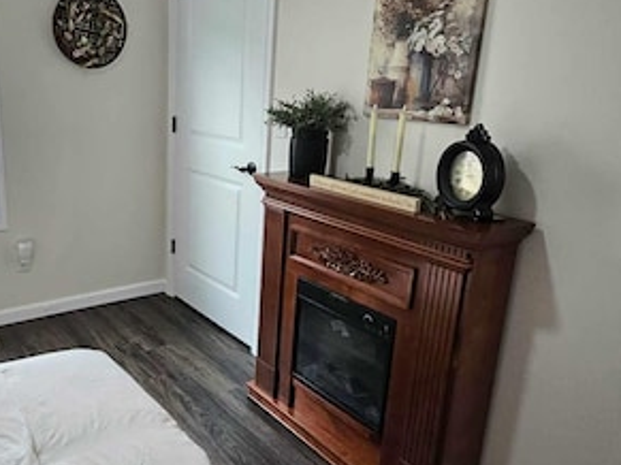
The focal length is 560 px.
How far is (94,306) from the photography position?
322 centimetres

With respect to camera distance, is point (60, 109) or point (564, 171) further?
point (60, 109)

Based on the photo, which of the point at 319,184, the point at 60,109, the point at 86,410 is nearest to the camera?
the point at 86,410

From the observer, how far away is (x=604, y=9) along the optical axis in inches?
61.5

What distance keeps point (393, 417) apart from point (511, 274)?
583 mm

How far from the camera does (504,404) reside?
1905 millimetres

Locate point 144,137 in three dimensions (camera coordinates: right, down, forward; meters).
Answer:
(-0.99, -0.56, 3.19)

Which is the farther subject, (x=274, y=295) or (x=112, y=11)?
(x=112, y=11)

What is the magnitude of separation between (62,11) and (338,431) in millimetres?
2360

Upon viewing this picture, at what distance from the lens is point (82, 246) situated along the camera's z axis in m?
3.10

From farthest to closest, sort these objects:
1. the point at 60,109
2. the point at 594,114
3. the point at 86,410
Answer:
1. the point at 60,109
2. the point at 594,114
3. the point at 86,410

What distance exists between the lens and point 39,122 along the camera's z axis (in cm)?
275

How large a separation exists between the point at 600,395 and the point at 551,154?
659 millimetres

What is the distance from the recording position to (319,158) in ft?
7.23

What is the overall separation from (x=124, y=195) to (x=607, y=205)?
2.43 metres

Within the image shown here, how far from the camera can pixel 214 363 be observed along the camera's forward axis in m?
2.75

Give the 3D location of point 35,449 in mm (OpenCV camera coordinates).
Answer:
(-567, 449, 1080)

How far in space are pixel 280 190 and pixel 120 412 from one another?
112 centimetres

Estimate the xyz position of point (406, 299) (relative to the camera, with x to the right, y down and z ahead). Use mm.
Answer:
(273, 205, 1839)

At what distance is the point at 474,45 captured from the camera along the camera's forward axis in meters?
1.79

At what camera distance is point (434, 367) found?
5.89 ft

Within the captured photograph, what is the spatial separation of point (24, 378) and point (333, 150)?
4.75 ft

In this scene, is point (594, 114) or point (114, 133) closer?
point (594, 114)
